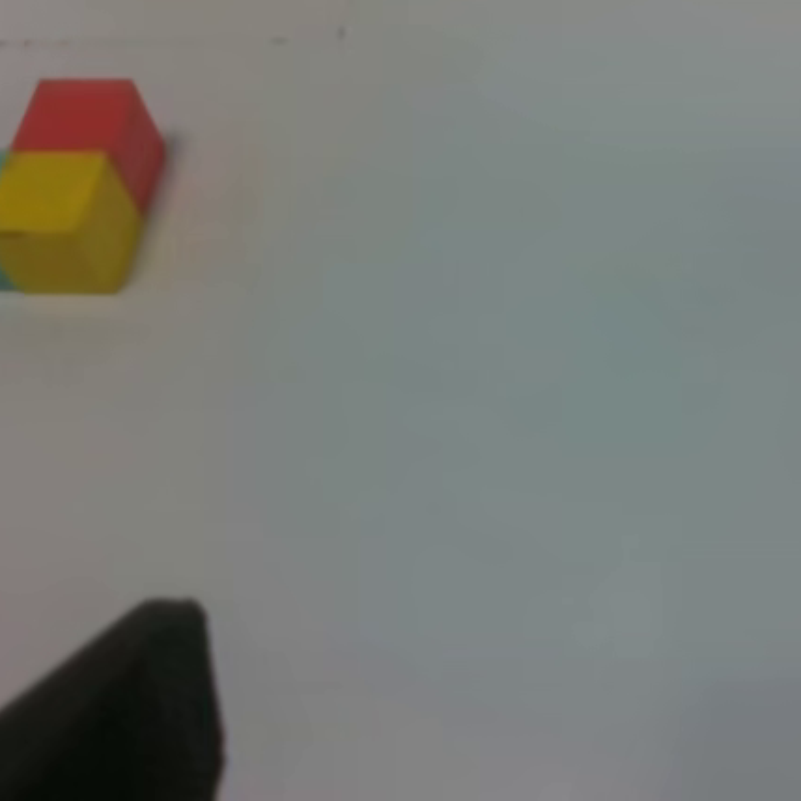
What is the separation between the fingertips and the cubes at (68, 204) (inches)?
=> 14.7 in.
